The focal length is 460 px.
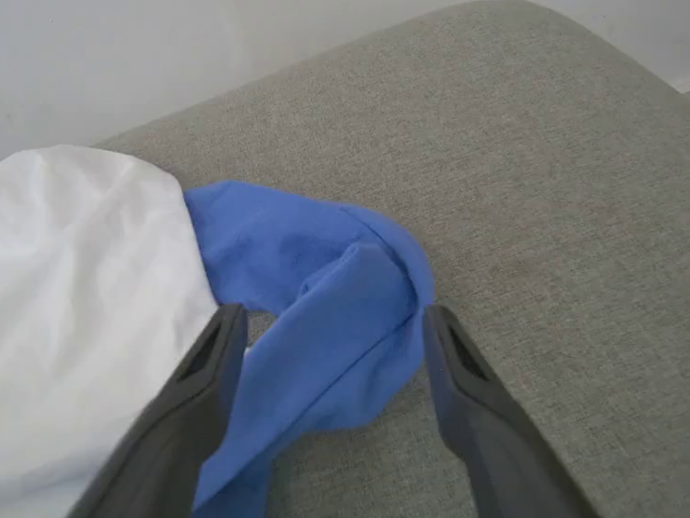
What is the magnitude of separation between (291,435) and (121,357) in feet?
0.293

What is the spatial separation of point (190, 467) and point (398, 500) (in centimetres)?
9.6

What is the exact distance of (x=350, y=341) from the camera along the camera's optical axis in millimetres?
157

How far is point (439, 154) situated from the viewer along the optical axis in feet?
0.789

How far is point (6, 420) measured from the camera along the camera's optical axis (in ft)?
0.636

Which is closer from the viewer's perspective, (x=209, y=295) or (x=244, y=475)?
(x=244, y=475)

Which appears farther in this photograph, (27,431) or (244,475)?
(27,431)

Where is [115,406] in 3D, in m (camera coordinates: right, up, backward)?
(-0.093, -0.060, -0.184)

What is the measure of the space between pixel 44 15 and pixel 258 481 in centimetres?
41.2

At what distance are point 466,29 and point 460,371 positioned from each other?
305 millimetres

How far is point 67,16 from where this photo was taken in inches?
14.68

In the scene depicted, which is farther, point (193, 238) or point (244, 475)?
point (193, 238)

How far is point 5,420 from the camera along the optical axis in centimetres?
19.4

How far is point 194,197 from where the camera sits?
24.1cm

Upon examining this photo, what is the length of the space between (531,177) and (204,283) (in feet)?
0.526

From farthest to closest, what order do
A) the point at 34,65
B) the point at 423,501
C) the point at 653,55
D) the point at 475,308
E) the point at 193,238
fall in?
1. the point at 653,55
2. the point at 34,65
3. the point at 193,238
4. the point at 475,308
5. the point at 423,501

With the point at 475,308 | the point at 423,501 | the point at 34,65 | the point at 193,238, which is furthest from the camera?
the point at 34,65

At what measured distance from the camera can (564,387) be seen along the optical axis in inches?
6.31

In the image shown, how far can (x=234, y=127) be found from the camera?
11.92 inches

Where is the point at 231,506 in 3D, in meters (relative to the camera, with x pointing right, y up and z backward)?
(-0.037, -0.080, -0.147)

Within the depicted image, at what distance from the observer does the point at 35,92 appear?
1.352ft

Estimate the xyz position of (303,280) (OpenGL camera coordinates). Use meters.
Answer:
(-0.017, -0.009, -0.190)
